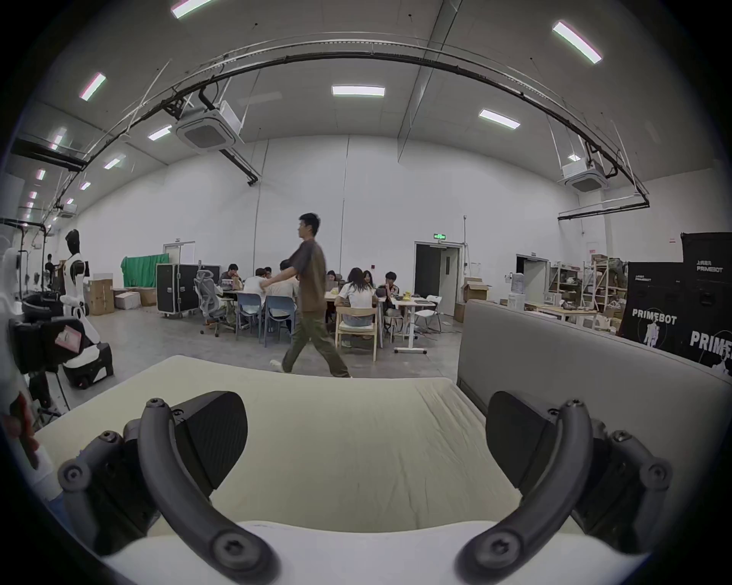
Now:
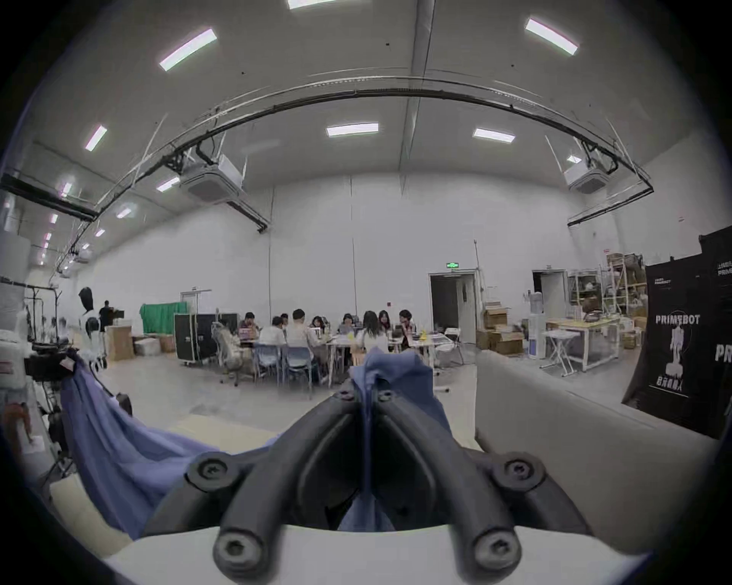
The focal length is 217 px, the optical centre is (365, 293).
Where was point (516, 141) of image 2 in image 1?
[520, 129]
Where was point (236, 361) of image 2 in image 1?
[221, 309]
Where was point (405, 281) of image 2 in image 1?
[391, 246]
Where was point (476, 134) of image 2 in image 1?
[482, 114]
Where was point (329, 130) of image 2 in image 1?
[335, 89]
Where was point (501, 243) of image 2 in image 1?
[490, 223]
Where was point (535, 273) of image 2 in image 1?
[519, 258]
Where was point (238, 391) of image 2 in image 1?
[219, 342]
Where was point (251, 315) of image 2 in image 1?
[234, 267]
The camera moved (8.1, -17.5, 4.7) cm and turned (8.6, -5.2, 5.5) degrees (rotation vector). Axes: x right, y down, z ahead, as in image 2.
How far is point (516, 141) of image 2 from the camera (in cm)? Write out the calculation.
Same point in image 1: (520, 129)
Lens distortion: too large to triangulate
Depth by eye ≈ 408.4 cm
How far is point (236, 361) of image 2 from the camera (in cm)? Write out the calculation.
Same point in image 1: (221, 309)
Lens distortion: too large to triangulate
Depth by eye ≈ 332.5 cm
